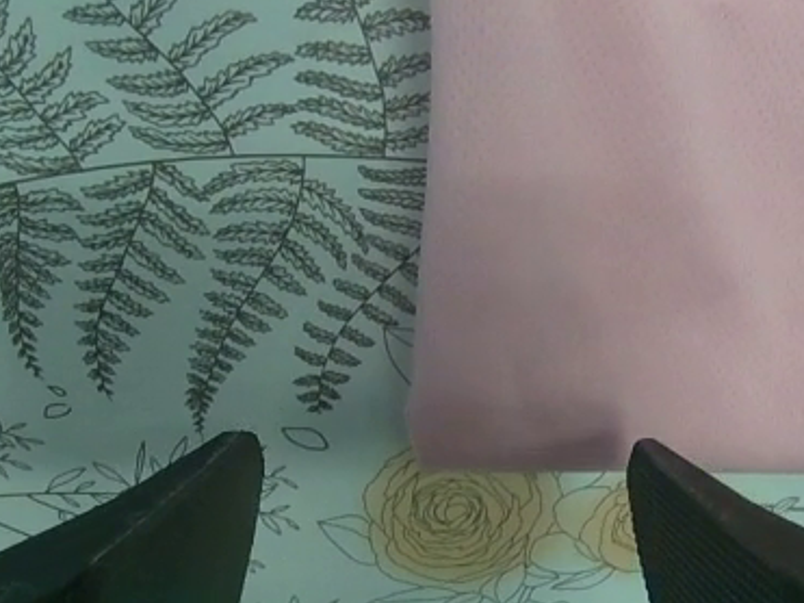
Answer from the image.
1. State whether the pink cloth @ [792, 183] appears left or right of the gripper.
a: left
b: right
b
2. Measured only along the gripper's pointing direction, how far away from the fingertips is the pink cloth @ [792, 183]?
a: 13.0 centimeters
b: 6.7 centimeters
c: 3.5 centimeters
d: 1.8 centimeters
c
